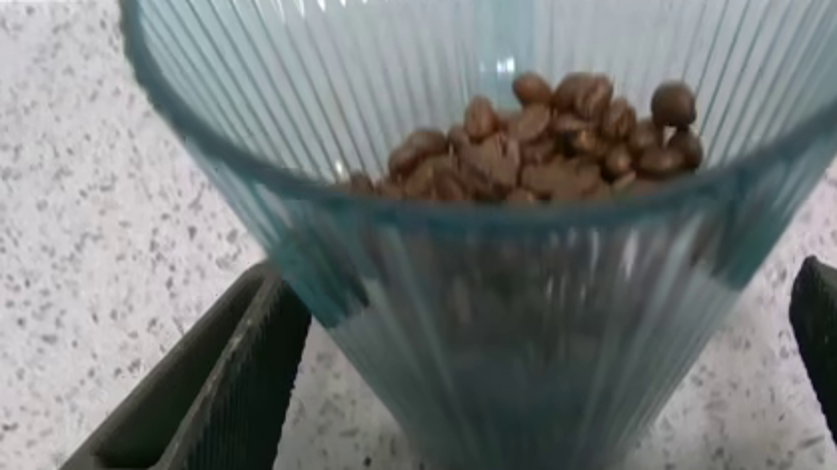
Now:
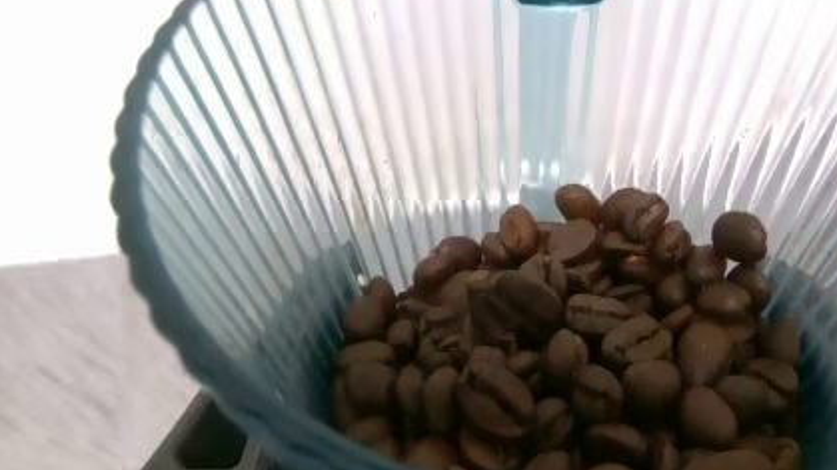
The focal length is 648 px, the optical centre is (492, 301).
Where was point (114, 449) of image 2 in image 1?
out of view
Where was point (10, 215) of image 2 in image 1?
out of view
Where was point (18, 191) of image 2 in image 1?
out of view
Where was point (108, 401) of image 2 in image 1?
out of view
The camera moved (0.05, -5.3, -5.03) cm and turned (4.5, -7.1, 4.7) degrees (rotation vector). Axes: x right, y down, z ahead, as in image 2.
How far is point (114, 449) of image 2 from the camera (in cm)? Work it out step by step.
Match in image 1: out of view, so can't triangulate
Estimated depth ≈ 26.6 cm
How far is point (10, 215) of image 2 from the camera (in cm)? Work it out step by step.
Match in image 1: out of view, so can't triangulate
Estimated depth ≈ 32.5 cm
